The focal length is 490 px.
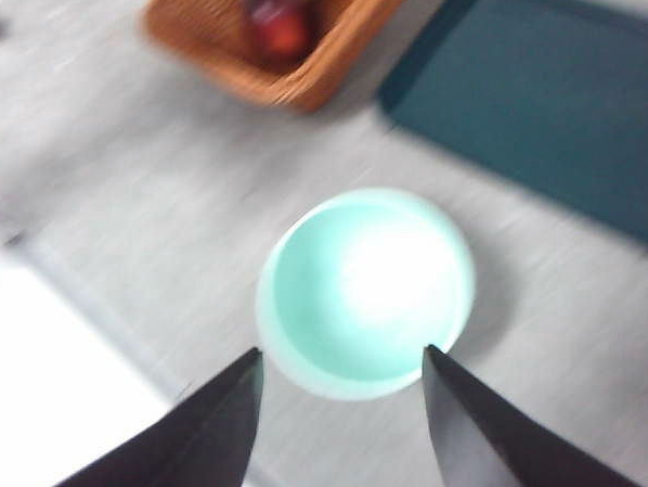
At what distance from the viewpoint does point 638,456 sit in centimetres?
25.1

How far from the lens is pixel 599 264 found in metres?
0.291

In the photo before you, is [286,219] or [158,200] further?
[158,200]

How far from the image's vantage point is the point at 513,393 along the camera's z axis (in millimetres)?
281

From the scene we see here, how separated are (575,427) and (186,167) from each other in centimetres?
34.6

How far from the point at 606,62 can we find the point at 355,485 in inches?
12.81

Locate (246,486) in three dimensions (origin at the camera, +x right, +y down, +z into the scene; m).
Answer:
(-0.049, 0.154, 0.312)

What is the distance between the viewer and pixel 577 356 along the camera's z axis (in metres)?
0.277

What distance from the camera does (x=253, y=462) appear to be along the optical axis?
0.317 meters

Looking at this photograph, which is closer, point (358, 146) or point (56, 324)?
point (358, 146)

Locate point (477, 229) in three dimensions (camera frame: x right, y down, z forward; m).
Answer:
(0.103, -0.009, 0.324)

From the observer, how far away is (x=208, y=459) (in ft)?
0.285

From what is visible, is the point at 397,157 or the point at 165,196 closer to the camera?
the point at 397,157

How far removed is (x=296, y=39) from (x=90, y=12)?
31.2 centimetres

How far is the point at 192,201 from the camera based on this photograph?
16.19 inches

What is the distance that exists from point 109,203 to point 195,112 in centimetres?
11.1

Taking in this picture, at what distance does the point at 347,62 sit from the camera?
39.0 cm
